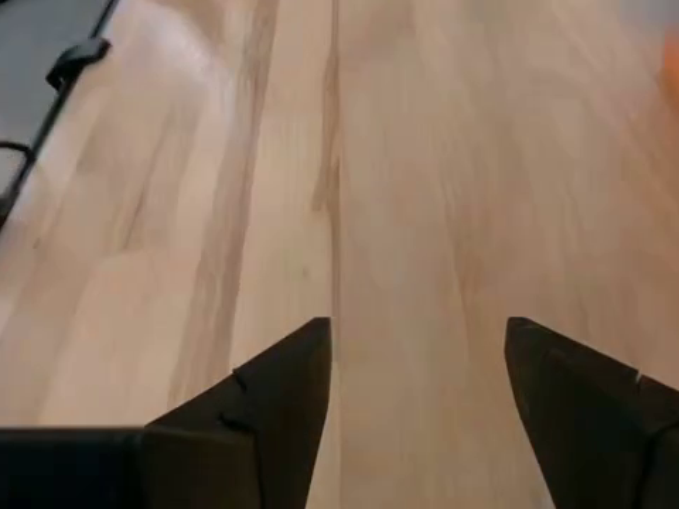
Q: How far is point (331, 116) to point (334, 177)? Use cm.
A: approximately 4.4 cm
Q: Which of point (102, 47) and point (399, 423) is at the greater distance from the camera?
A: point (102, 47)
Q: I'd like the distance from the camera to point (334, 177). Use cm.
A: approximately 21.6 cm
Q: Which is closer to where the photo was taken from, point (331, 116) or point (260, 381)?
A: point (260, 381)
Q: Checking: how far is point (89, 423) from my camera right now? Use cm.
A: approximately 19.3 cm
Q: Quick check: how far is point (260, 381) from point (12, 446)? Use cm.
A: approximately 3.8 cm
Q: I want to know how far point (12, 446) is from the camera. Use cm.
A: approximately 3.7 cm
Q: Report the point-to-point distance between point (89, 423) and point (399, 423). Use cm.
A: approximately 13.1 cm
